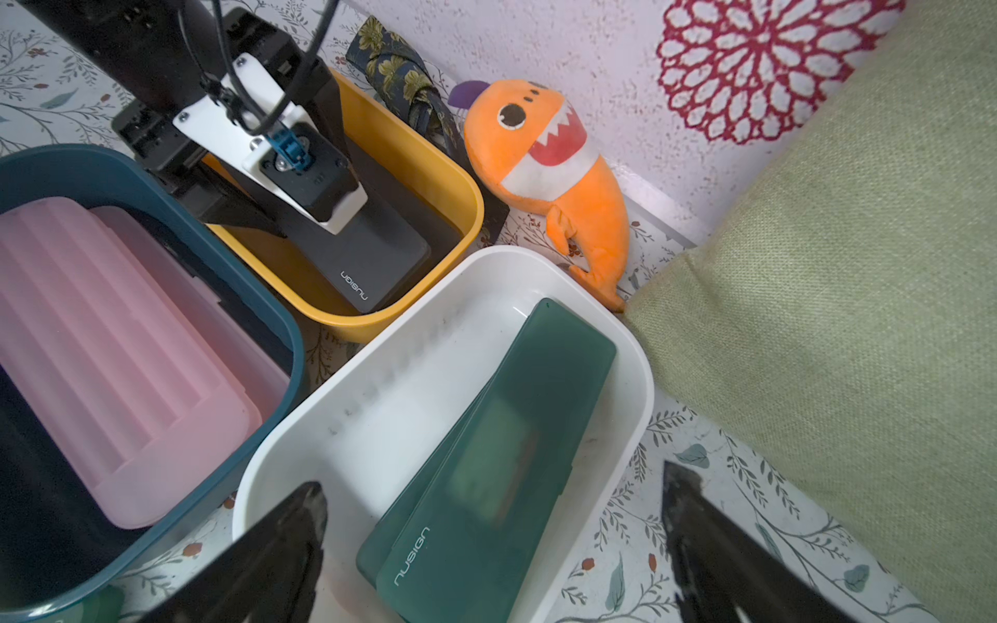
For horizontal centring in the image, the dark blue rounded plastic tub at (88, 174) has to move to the right.
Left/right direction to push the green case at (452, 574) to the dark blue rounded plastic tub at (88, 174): left.
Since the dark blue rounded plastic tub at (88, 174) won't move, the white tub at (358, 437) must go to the left in the image to meet it.
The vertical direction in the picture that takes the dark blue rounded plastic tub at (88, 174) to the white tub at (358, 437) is down.
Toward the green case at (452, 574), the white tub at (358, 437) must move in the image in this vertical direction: down.
